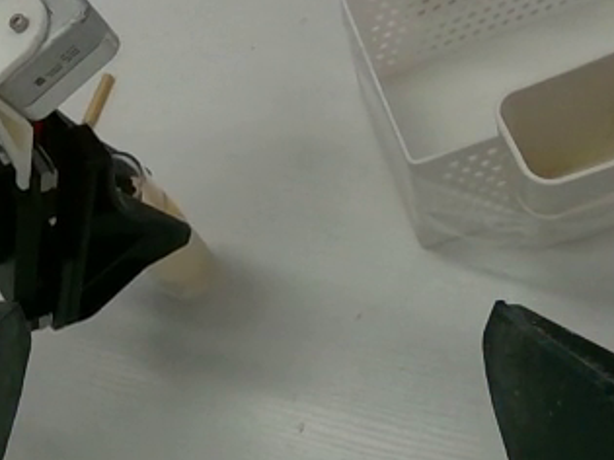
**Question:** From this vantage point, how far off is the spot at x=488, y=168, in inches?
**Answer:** 13 inches

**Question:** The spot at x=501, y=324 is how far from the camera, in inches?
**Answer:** 6 inches

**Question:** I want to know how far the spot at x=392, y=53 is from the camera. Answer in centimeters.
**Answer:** 46 centimeters

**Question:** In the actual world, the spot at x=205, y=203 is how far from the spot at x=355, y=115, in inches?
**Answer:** 4 inches

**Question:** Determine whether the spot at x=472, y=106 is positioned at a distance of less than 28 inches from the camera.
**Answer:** yes

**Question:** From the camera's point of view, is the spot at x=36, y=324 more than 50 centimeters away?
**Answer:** no

